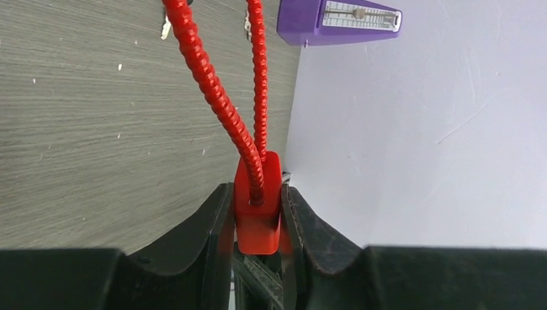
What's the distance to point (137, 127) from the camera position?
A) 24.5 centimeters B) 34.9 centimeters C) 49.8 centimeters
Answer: B
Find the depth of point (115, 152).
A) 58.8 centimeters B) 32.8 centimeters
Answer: B
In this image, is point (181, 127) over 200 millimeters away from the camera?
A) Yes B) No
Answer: A
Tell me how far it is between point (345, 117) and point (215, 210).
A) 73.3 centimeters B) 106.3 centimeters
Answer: A
